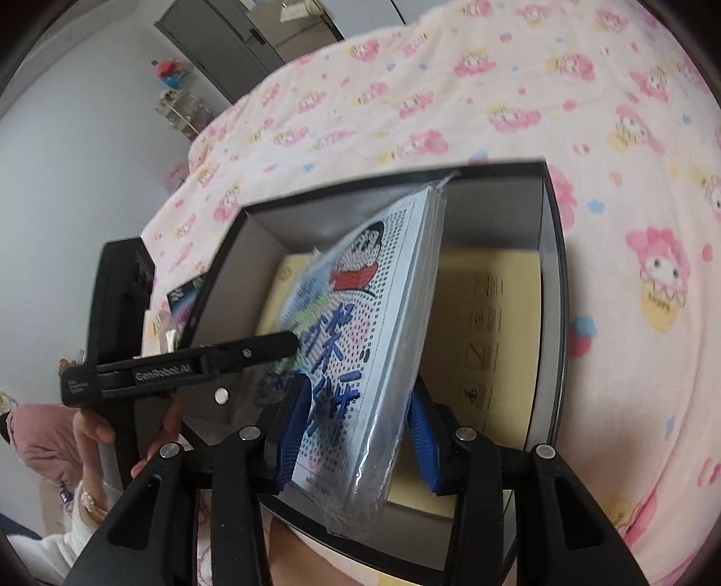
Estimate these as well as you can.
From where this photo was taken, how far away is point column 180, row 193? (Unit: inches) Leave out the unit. 26.1
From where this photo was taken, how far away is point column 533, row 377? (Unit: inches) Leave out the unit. 6.0
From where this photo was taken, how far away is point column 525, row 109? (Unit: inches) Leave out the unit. 10.6
